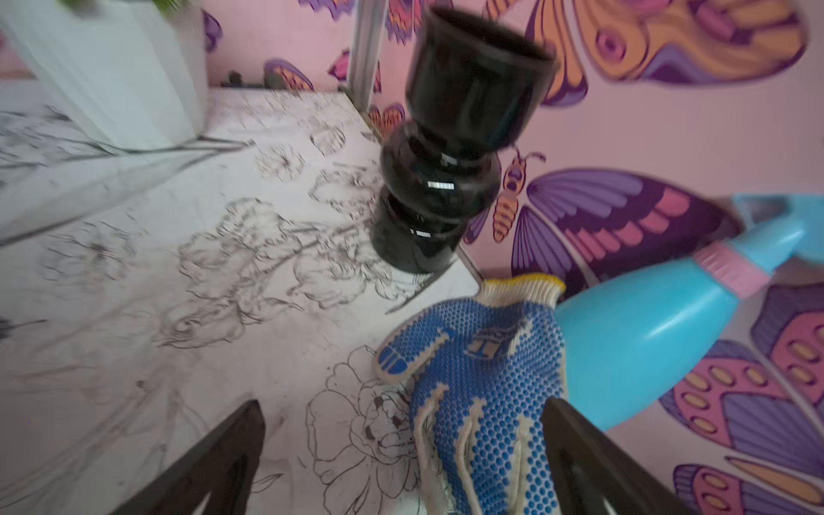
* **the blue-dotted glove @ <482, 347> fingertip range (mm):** 140
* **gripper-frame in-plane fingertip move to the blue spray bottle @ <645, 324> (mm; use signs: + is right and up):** (148, -29)
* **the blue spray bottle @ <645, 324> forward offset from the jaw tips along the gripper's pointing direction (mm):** 80
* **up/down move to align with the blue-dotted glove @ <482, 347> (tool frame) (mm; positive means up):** -72
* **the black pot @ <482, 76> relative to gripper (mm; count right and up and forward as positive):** (41, 98, 123)
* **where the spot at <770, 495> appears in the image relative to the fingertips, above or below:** below
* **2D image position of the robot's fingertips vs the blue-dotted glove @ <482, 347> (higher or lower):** lower
